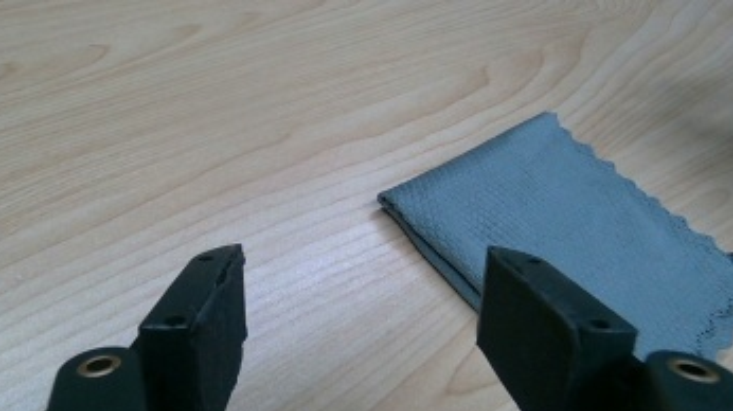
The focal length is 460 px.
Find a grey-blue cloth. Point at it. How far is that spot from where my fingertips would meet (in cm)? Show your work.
Where the fingertips would meet: at (357, 285), depth ≈ 11.4 cm
Grey-blue cloth: at (528, 195), depth ≈ 20.3 cm
Ahead = object depth - fingertip depth = 20.3 - 11.4 = 8.9 cm
Right of the fingertips ≈ 8.3 cm
Down from the fingertips ≈ -3.3 cm
Straight-line distance = √(ahead² + right² + down²) = √(8.9² + 8.3² + (-3.3)²) = 12.6 cm
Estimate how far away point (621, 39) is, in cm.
31.2
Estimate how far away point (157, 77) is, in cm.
22.1
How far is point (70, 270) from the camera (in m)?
0.159
